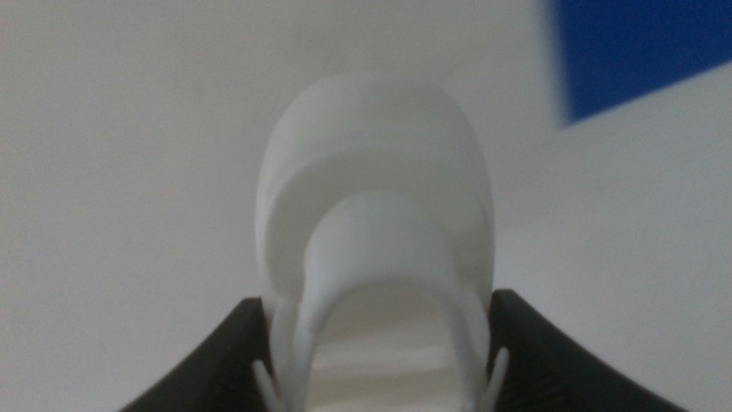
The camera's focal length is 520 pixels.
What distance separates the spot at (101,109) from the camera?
16.6 centimeters
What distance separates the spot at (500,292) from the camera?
11.8 centimeters
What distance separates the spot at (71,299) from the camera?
19.2 centimeters
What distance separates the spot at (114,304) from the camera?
19.3 centimeters
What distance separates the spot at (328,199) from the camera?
14.3 centimeters
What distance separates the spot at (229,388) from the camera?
8.8 centimeters
